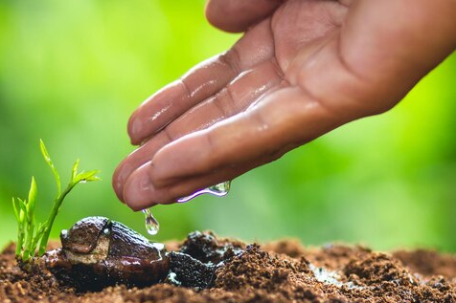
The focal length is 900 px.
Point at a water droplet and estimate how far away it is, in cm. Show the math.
Location: (209, 190)
Endpoints: (177, 200), (230, 185)
Size in the image = sqrt((230 - 177)^2 + (200 - 185)^2) = 55 px
Real size ≈ 2.1 cm
Distance = focal length * real size / size in the image = 900 * 2.1 / 55 = 34.4 cm
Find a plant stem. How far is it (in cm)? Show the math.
Location: (53, 217)
Endpoints: (37, 254), (71, 182)
Size in the image = sqrt((71 - 37)^2 + (254 - 182)^2) = 80 px
Real size ≈ 3.0 cm
Distance = focal length * real size / size in the image = 900 * 3.0 / 80 = 33.8 cm
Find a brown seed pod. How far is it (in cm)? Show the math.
Location: (106, 256)
Endpoints: (46, 253), (168, 262)
Size in the image = sqrt((168 - 46)^2 + (262 - 253)^2) = 122 px
Real size ≈ 4.3 cm
Distance = focal length * real size / size in the image = 900 * 4.3 / 122 = 31.7 cm
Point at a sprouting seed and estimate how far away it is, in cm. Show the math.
Location: (27, 215)
Endpoints: (16, 259), (77, 160)
Size in the image = sqrt((77 - 16)^2 + (259 - 160)^2) = 116 px
Real size ≈ 4.3 cm
Distance = focal length * real size / size in the image = 900 * 4.3 / 116 = 33.4 cm
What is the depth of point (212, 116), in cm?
33.8
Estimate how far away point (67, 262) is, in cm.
31.4
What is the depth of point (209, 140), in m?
0.29
